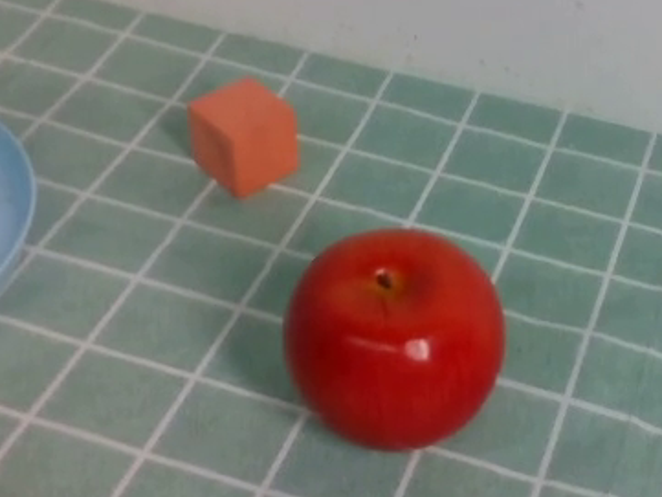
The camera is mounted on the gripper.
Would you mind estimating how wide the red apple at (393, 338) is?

7.9 centimeters

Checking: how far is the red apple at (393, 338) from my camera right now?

37.6 centimeters

